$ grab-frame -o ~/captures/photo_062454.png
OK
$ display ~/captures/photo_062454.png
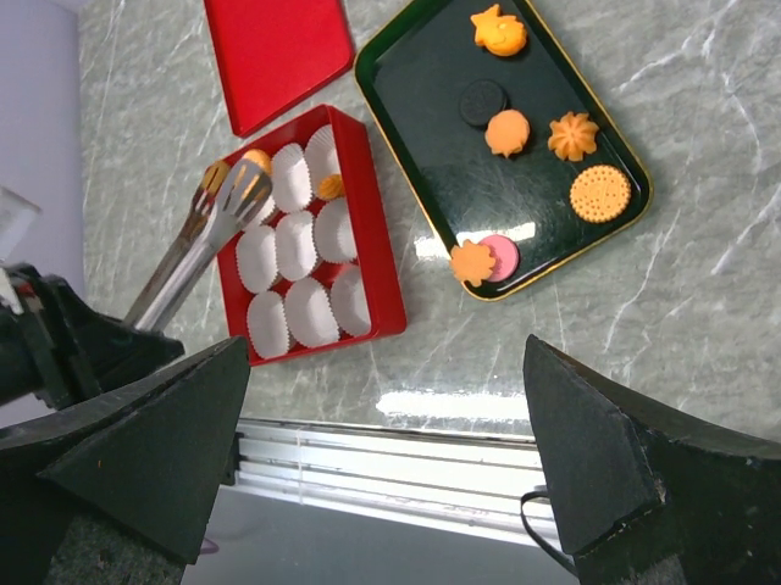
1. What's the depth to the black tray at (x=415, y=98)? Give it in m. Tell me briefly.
Maybe 0.507m.
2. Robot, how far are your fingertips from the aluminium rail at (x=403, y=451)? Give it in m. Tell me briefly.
0.393m.
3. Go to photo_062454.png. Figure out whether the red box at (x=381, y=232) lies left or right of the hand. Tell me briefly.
Easy: left.
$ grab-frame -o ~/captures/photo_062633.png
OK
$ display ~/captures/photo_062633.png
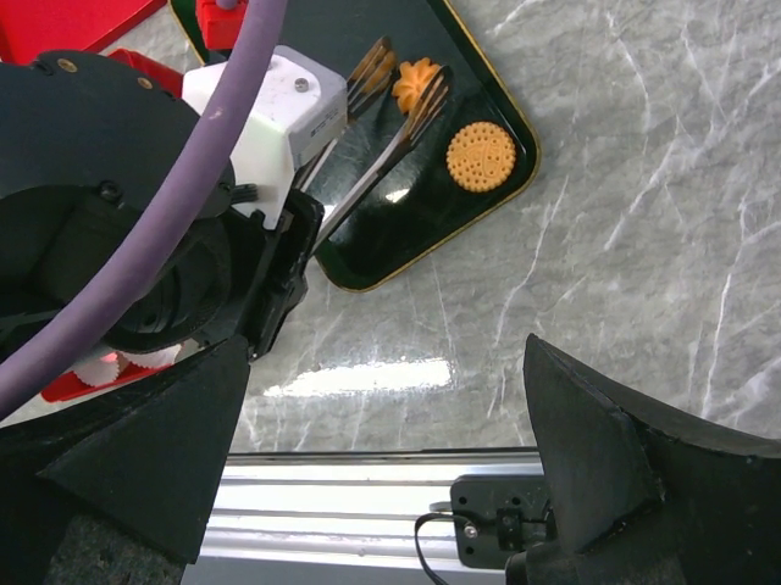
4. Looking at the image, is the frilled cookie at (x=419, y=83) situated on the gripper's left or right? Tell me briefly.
Right, no doubt.
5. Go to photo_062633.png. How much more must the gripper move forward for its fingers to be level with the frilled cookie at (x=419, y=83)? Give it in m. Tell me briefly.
Around 0.248m to go.
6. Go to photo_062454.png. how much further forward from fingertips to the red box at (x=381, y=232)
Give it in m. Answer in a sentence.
That'd be 0.292m.
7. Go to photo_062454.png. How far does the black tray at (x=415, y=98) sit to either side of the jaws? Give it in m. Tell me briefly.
About 0.019m to the right.
